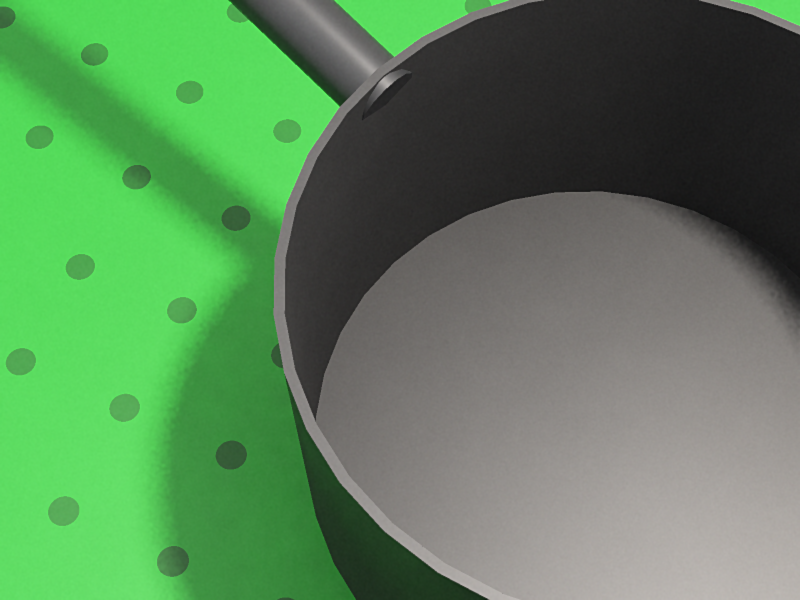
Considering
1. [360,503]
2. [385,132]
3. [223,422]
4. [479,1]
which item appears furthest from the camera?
[479,1]

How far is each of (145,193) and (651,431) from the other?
19.9 centimetres

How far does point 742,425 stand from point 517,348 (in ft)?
0.26

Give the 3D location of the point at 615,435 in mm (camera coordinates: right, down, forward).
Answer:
(71, 45, 559)

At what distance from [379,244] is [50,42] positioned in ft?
0.54

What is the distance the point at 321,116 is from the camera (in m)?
0.62

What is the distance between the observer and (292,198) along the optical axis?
473 millimetres

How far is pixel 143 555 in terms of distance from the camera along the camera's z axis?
0.55 meters

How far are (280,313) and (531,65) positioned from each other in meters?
0.13

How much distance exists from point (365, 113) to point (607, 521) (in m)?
0.16

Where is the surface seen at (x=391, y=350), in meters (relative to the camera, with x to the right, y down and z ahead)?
(-0.003, 0.017, 0.574)

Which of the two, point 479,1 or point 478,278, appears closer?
point 478,278

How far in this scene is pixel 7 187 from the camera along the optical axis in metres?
0.61

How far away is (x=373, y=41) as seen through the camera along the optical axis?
1.637ft

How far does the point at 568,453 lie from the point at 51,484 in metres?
0.17

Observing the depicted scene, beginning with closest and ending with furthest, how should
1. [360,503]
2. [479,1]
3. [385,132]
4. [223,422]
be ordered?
1. [360,503]
2. [385,132]
3. [223,422]
4. [479,1]

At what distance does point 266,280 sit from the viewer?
1.939ft

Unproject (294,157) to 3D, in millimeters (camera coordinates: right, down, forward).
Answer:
(-38, -52, 614)

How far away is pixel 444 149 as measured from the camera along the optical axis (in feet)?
1.81

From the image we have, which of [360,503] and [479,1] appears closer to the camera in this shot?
[360,503]

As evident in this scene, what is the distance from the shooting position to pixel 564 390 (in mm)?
567

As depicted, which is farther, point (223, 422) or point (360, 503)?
point (223, 422)

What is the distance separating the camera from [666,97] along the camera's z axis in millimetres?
548
